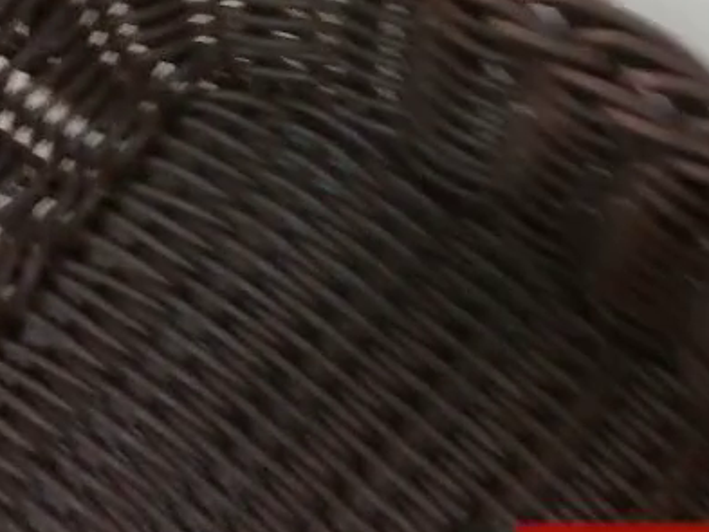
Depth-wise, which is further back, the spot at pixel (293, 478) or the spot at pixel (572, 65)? the spot at pixel (293, 478)
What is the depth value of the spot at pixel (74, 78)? 204mm
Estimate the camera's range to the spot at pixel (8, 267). 216mm
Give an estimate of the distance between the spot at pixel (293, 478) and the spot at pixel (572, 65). 94mm
